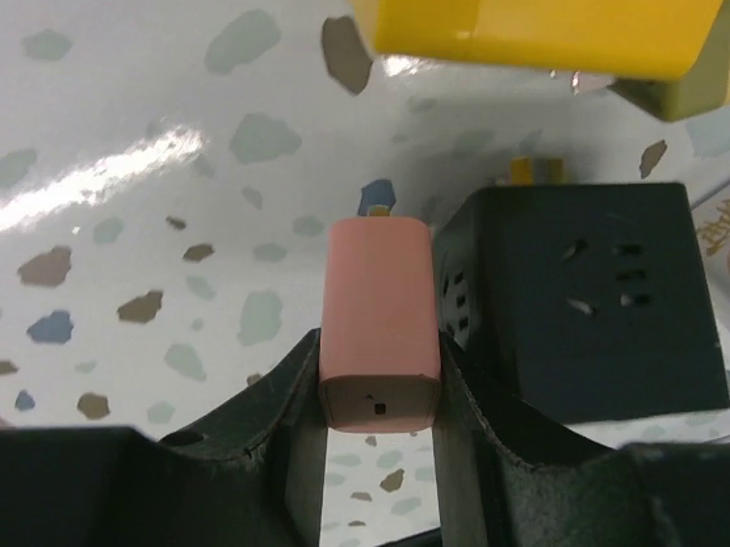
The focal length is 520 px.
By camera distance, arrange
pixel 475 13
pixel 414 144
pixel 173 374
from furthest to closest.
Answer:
pixel 173 374
pixel 414 144
pixel 475 13

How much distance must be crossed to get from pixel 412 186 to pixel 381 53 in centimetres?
8.1

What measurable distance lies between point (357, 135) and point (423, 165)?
0.076 ft

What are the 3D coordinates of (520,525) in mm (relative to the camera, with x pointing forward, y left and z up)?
(56, -17, -28)

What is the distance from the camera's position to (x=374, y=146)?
0.511ft

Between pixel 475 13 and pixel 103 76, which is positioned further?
pixel 103 76

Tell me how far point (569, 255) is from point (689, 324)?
3.3 cm

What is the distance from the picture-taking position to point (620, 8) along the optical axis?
3.25 inches

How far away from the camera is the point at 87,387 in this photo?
0.660 feet

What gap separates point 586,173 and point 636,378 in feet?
0.26

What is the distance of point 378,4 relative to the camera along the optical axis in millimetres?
80

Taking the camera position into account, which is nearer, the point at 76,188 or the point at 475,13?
the point at 475,13

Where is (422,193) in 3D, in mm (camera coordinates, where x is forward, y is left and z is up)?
(168, -19, 26)

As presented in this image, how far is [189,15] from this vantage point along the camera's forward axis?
130 millimetres

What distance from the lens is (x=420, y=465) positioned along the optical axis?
10.27 inches

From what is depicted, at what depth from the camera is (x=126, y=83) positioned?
0.451 ft

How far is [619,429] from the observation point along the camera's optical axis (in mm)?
264

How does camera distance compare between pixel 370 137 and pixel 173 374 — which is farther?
pixel 173 374

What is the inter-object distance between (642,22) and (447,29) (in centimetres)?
3.3

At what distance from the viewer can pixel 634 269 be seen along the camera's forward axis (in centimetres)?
12.4

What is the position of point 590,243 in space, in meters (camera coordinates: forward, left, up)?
(0.124, -0.055, 0.007)

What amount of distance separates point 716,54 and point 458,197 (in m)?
0.08

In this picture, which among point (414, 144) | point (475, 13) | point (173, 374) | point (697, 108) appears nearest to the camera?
point (475, 13)
